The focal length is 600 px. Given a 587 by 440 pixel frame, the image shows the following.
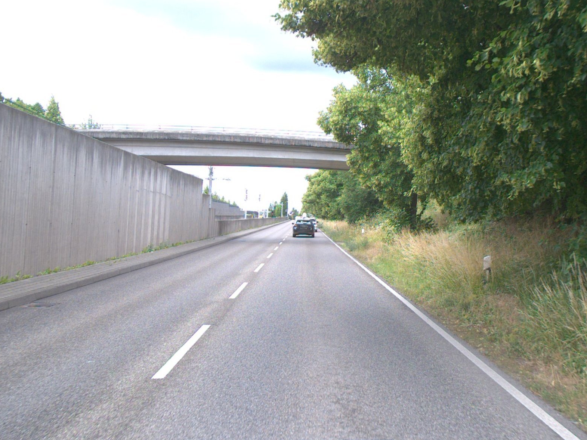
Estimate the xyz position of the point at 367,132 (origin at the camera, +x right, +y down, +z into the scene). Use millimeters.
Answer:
(2900, -3269, 23341)

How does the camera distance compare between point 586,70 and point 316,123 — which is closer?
point 586,70

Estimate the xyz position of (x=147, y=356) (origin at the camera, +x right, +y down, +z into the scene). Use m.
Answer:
(-1.64, 1.45, 6.85)

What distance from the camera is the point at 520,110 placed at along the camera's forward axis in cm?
671

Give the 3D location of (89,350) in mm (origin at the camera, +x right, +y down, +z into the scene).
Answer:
(-2392, 1464, 7239)

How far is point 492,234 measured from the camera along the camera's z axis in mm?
15912

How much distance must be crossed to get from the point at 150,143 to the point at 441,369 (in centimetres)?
3390

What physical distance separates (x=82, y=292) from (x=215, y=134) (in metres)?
25.8

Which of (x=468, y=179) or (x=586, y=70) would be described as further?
(x=468, y=179)

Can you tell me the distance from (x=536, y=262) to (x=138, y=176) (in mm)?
14832

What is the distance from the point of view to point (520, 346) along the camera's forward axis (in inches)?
278

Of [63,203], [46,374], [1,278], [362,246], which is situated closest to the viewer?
[46,374]

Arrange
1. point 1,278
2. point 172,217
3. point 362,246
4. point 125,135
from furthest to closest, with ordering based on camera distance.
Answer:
point 125,135, point 362,246, point 172,217, point 1,278

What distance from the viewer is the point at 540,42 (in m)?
6.26

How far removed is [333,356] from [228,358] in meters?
1.19

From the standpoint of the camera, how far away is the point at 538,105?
657 cm

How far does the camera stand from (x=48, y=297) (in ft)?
38.2

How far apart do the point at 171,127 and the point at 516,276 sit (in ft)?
101

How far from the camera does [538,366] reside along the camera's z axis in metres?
6.52

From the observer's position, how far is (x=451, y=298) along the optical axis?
11.0m

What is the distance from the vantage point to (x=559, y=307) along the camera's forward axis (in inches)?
276

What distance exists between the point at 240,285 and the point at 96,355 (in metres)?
7.35

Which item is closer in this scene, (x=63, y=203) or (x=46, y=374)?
(x=46, y=374)
